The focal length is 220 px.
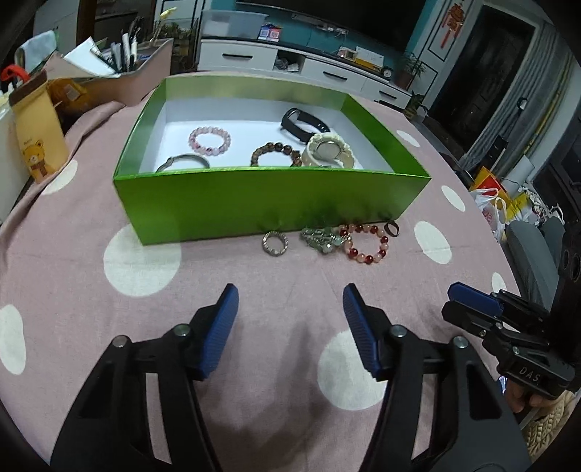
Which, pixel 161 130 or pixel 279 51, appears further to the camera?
pixel 279 51

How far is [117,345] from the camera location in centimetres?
5.8

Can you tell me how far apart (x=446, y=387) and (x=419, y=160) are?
0.462 metres

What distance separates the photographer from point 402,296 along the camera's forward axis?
0.191 metres

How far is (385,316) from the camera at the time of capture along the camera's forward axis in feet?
0.288

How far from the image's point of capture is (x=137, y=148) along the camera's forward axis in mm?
140

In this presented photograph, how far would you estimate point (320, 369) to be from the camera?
13.7 centimetres

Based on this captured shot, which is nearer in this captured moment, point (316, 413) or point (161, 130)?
point (316, 413)

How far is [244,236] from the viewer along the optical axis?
18.7 centimetres

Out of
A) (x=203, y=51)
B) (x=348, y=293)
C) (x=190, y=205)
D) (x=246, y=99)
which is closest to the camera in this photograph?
(x=348, y=293)

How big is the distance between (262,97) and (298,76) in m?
1.669

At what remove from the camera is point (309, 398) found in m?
0.122

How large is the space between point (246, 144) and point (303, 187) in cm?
14.5

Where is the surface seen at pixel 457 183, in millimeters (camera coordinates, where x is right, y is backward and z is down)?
(401, -417, -111)

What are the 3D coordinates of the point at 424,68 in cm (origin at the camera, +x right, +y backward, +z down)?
(151.7, -167.7, -183.7)

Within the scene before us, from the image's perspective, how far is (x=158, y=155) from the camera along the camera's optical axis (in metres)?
0.213

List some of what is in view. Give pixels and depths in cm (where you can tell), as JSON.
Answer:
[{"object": "red bead bracelet", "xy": [367, 244]}, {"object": "dark ring", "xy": [392, 228]}, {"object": "green box", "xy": [268, 196], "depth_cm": 15.4}]

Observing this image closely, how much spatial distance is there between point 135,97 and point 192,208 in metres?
0.324
